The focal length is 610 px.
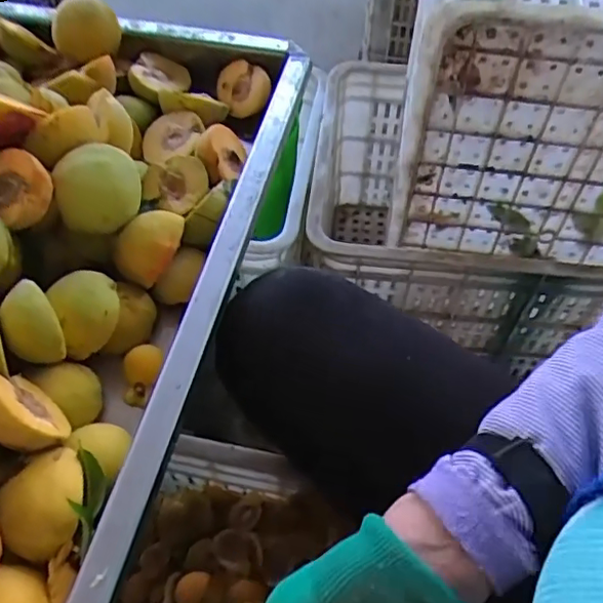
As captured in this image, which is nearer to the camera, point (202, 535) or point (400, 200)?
point (202, 535)

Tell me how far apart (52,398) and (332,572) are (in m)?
0.206

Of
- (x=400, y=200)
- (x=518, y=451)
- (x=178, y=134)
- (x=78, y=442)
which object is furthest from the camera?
(x=400, y=200)

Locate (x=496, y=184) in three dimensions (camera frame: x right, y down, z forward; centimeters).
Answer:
(19.3, -11.6, 59.8)

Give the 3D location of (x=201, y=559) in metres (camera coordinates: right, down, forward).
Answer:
(-0.082, 0.212, 0.498)

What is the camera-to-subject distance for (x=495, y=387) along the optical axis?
44.4 centimetres

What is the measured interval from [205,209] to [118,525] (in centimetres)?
22.7

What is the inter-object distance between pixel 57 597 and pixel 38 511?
0.152 feet

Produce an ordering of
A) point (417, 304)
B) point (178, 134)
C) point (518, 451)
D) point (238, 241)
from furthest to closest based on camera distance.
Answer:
point (417, 304)
point (178, 134)
point (238, 241)
point (518, 451)

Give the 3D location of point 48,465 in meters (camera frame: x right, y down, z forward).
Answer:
(-0.143, 0.093, 0.343)

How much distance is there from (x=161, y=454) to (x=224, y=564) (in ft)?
0.612

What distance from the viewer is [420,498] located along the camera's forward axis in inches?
12.09

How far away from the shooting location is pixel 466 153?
0.570m

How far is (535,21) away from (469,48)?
0.050 m

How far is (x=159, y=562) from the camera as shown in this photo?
20.83 inches

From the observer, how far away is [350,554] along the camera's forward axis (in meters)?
0.294

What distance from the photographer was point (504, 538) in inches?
11.37

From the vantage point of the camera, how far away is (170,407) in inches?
14.31

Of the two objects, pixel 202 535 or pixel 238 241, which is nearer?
pixel 238 241

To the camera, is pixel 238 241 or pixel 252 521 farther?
pixel 252 521

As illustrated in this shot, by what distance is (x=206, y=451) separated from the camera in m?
0.517

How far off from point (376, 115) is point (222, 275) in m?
0.481

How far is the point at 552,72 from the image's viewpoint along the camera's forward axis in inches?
19.03
